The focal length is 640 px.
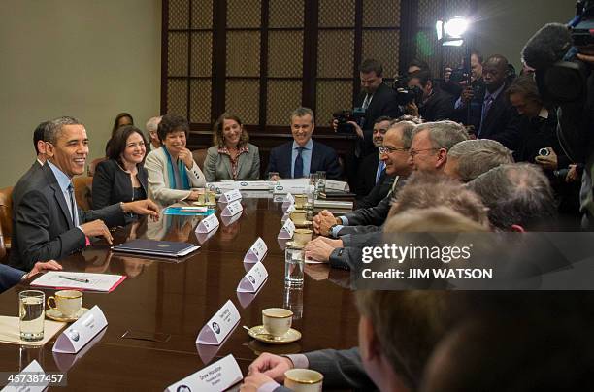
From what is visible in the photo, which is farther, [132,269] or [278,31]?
[278,31]

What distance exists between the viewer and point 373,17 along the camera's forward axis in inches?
259

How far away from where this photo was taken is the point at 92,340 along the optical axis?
1.61m

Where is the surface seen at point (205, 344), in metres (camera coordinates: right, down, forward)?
(-0.23, 0.37, 1.60)

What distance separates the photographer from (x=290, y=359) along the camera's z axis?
146cm

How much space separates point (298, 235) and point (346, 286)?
0.54 metres

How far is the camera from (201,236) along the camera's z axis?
2982 mm

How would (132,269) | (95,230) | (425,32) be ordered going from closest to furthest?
(132,269), (95,230), (425,32)

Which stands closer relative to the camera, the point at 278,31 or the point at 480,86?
the point at 480,86

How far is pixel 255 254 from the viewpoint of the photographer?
251 centimetres

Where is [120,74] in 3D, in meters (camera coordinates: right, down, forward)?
(-1.99, -1.37, 7.23)

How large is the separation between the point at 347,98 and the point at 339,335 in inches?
205

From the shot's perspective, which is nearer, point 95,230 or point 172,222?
point 95,230

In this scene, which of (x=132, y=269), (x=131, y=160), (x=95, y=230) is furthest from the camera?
(x=131, y=160)

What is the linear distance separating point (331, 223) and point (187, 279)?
1126 mm

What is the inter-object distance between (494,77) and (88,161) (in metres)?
4.49

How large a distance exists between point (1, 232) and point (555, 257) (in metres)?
2.91

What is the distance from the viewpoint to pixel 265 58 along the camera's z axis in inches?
270

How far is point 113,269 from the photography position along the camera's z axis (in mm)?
2289

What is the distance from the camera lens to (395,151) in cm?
364

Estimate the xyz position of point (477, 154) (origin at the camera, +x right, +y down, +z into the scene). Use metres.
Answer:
(0.65, -0.15, 2.30)

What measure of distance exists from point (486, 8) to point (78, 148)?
4.71 m

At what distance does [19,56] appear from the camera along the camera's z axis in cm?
672
